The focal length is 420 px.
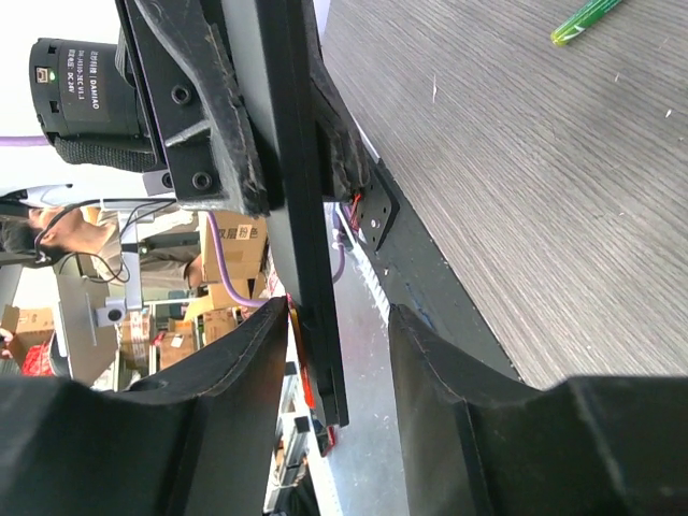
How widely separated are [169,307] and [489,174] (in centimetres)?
397.9

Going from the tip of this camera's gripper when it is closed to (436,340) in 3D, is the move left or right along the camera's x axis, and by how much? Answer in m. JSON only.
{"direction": "right", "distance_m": 0.025}

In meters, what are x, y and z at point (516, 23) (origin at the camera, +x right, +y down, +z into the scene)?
(0.111, -0.152, 0.270)

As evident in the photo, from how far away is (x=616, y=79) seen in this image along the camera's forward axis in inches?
8.32

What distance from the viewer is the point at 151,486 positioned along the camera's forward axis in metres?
0.050

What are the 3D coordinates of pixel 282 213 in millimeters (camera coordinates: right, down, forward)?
(-15, -10, 97)

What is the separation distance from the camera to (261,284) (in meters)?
1.115

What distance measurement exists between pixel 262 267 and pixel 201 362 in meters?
1.008

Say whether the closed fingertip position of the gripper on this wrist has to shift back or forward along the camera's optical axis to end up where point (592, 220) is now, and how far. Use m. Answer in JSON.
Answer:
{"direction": "forward", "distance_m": 0.078}

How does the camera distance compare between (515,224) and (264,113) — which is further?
(515,224)

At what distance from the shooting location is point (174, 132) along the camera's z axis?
0.146 metres

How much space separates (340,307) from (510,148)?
0.354m

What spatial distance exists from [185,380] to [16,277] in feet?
14.646

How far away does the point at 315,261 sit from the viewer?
102 mm

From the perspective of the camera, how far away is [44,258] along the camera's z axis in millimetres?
620

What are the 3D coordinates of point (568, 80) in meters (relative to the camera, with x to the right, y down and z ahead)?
(0.126, -0.101, 0.237)

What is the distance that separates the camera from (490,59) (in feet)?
0.962

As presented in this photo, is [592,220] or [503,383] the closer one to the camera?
[503,383]

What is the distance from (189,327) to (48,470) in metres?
3.942

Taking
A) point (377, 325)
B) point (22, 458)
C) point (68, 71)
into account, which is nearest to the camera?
point (22, 458)

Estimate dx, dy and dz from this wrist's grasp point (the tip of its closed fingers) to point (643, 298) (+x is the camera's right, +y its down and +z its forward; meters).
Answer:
(0.149, 0.002, 0.055)

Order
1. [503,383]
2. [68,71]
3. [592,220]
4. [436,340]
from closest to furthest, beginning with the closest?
[503,383], [436,340], [68,71], [592,220]

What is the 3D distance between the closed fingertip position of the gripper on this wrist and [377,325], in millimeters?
334

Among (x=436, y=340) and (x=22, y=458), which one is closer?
(x=22, y=458)

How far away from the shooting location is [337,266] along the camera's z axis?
1.910 ft

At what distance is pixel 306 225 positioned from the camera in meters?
0.096

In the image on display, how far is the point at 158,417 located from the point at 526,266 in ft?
0.874
